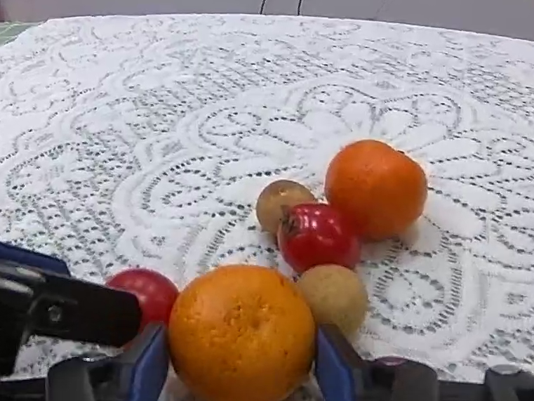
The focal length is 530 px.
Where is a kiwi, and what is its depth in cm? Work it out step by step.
Position in the image: (332, 298)
Edge pixels: (298, 278), (367, 313)
Size in the image = √((367 − 298)² + (313 − 278)²) = 77 px
Actual size ≈ 2.7 cm
Distance = focal length × actual size / size in the image = 530 × 2.7 / 77 = 18.6 cm
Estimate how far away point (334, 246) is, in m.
0.194
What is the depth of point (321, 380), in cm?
13.3
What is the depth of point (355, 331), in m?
0.178
